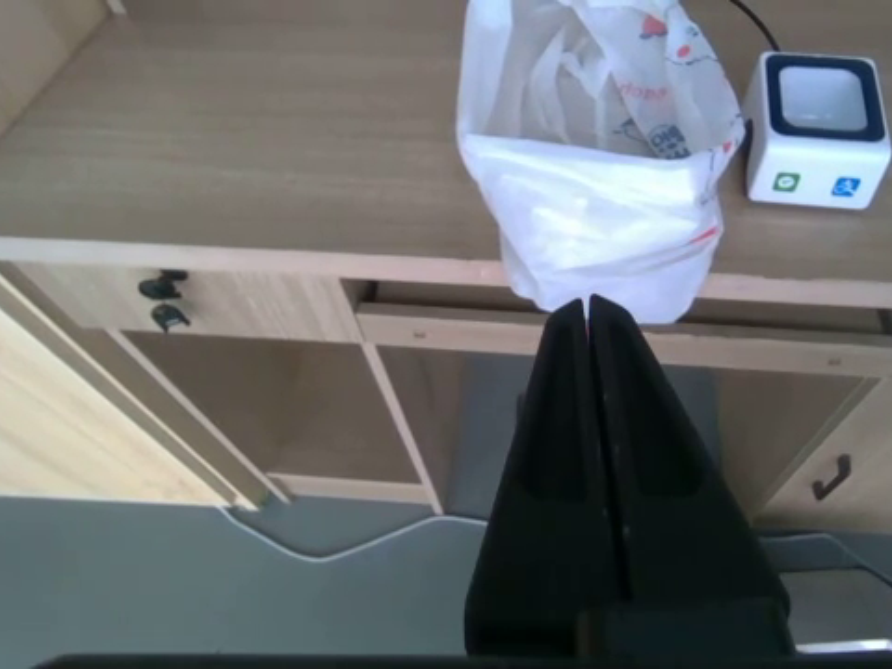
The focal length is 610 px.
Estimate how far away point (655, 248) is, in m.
0.37
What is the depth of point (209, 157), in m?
0.50
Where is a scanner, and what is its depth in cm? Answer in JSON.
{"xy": [824, 127], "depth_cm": 43.7}
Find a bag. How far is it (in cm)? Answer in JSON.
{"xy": [591, 168], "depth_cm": 34.9}
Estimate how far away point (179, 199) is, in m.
0.47
